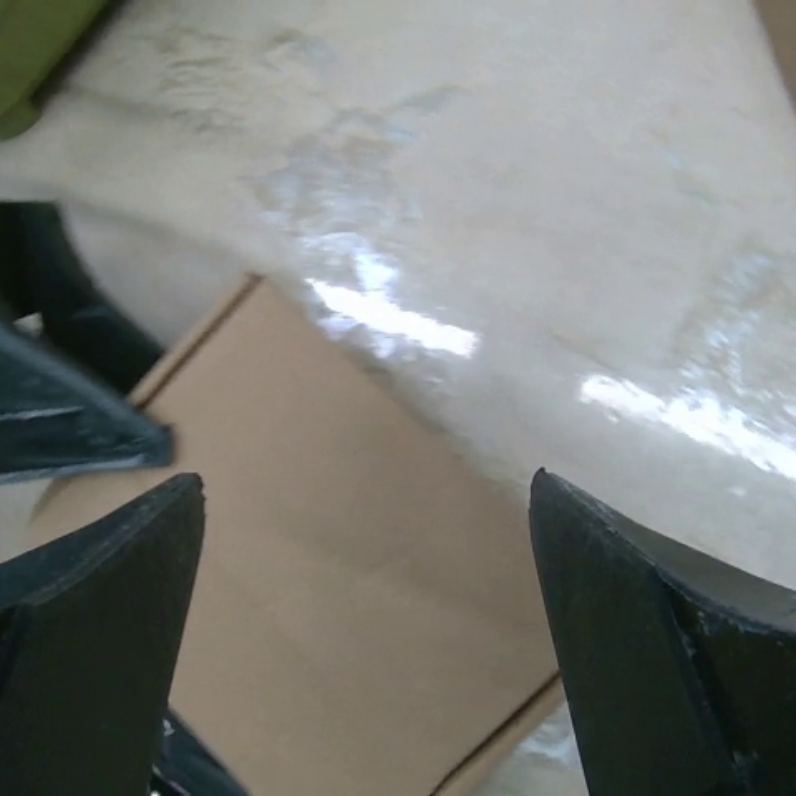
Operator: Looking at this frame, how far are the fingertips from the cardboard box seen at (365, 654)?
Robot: 112 millimeters
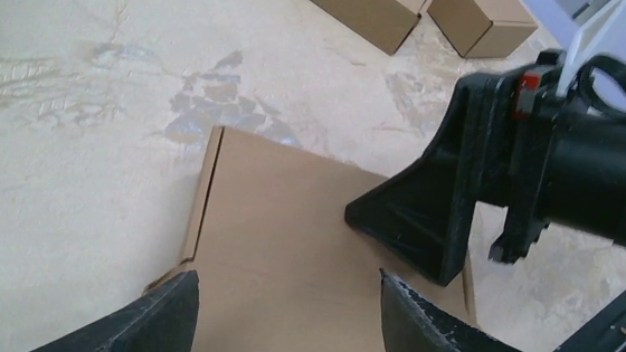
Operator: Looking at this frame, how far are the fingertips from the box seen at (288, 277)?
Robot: 89 millimeters
